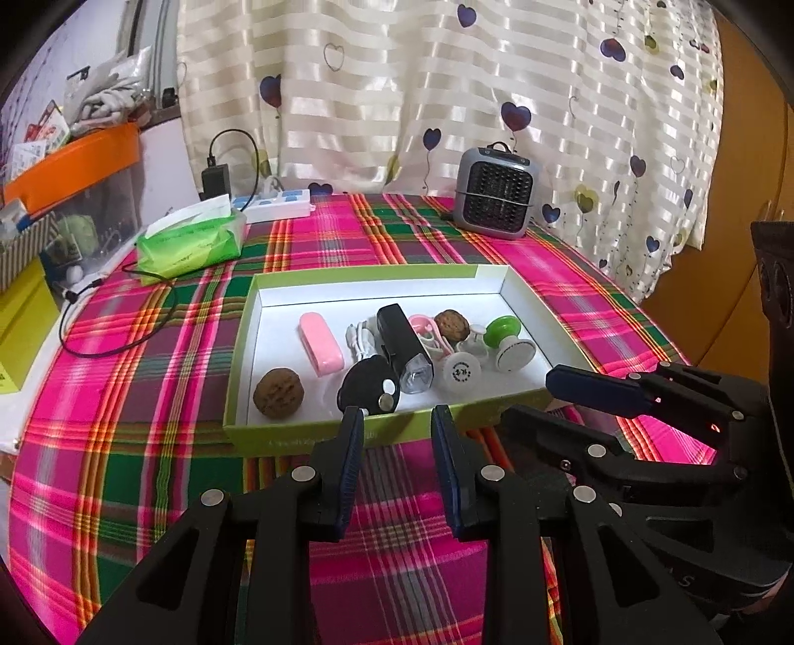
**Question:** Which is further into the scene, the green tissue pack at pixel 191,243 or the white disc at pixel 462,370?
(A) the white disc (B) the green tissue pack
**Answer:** B

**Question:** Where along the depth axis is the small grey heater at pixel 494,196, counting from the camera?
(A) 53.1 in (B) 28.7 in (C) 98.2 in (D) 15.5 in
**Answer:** D

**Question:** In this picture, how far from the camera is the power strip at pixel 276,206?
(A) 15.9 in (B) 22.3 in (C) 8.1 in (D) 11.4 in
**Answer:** A

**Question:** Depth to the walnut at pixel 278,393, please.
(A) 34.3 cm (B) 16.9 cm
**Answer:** B

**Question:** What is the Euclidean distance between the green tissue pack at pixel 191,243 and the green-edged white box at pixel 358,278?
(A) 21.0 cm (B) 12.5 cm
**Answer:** A

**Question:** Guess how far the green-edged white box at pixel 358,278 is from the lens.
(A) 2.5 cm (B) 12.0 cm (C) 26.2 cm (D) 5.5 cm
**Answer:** C

